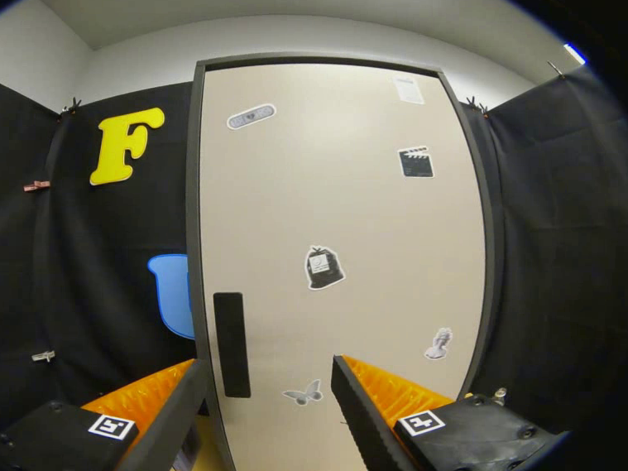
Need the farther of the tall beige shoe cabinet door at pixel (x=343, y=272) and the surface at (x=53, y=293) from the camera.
surface at (x=53, y=293)
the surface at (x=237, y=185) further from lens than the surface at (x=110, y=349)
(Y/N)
N.
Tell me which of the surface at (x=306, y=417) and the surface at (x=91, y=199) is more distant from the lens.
surface at (x=91, y=199)
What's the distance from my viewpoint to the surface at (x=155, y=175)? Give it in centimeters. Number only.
68.2
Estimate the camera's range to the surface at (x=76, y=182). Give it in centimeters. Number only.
61.4
